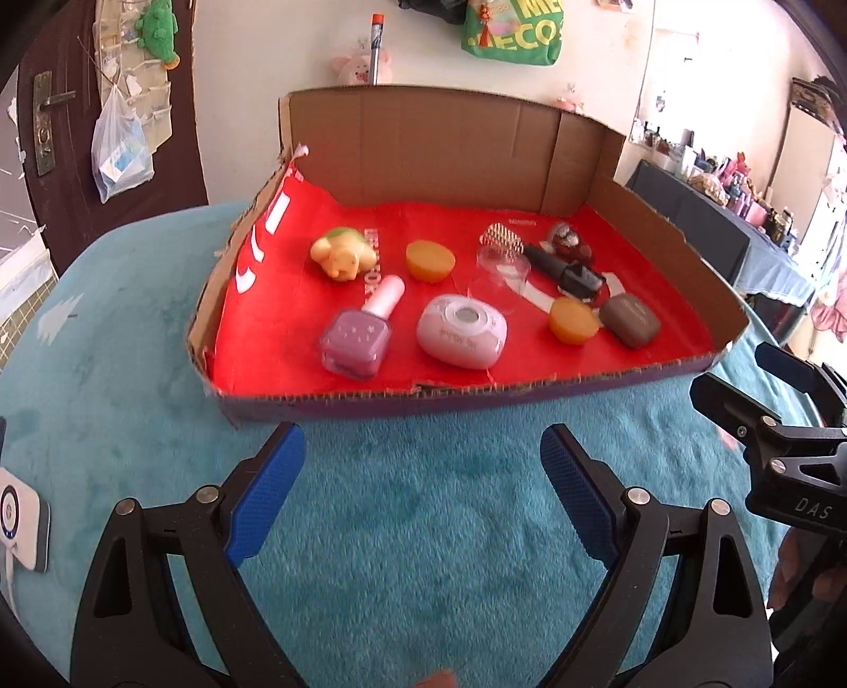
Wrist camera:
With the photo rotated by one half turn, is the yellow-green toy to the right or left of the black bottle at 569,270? right
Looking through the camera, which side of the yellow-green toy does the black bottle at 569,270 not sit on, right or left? left
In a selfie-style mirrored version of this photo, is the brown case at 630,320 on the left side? yes
